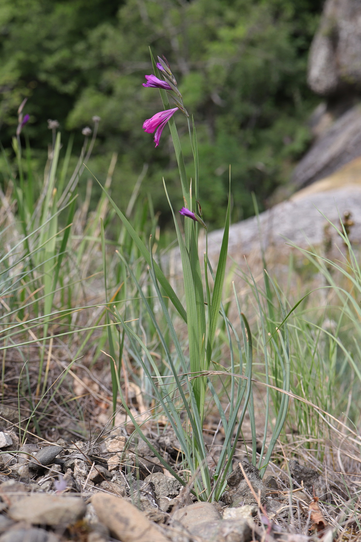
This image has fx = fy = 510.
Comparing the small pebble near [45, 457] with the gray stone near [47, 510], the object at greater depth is the small pebble.
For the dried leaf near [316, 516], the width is 1.3 cm.
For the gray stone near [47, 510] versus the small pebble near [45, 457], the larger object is the gray stone.
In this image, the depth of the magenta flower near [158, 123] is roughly 52.8 cm.
